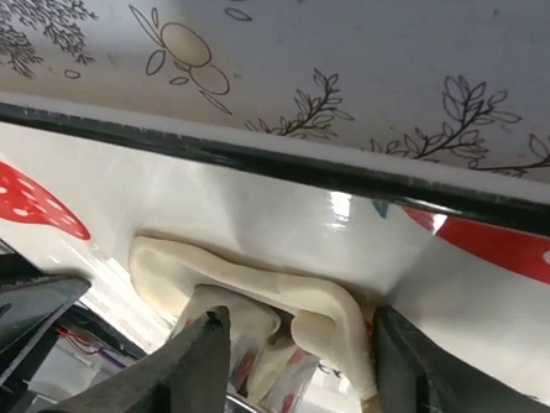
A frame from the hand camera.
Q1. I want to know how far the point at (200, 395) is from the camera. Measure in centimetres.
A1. 10.5 centimetres.

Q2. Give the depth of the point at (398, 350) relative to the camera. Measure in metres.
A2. 0.105 metres.

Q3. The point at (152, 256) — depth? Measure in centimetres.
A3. 18.4 centimetres.

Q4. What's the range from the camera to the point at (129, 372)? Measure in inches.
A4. 3.7 inches.

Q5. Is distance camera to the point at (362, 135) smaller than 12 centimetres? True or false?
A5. True.

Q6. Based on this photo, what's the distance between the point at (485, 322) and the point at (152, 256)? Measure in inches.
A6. 4.3 inches.

